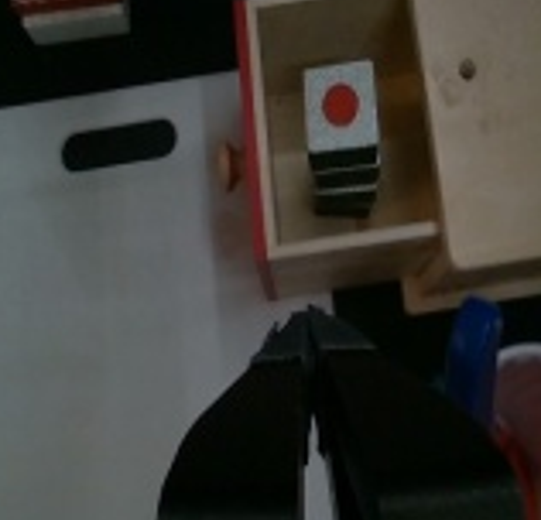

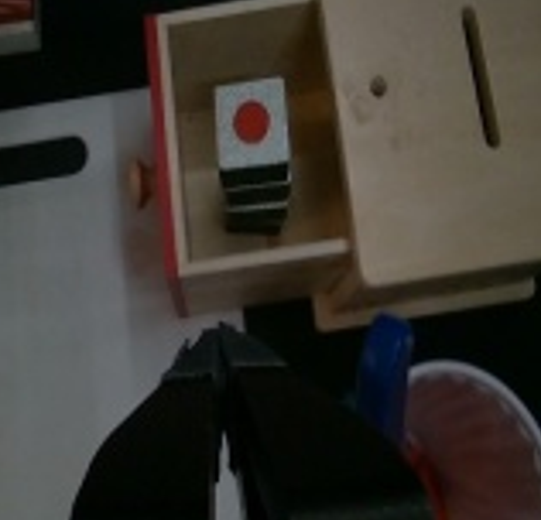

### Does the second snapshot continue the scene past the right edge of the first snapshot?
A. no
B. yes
B. yes

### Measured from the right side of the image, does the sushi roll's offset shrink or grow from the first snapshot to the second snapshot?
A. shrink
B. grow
B. grow

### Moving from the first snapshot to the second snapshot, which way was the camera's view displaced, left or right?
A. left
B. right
B. right

